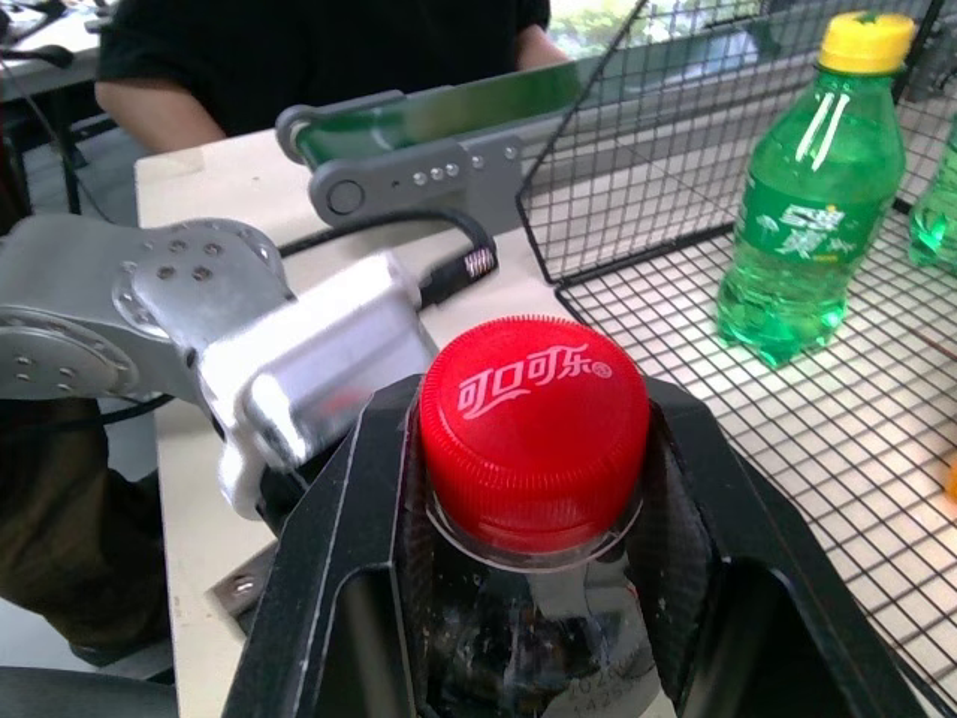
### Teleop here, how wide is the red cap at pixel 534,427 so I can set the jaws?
0.028 m.

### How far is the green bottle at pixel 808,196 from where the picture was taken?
0.245 m.

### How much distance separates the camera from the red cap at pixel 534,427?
0.071 m.

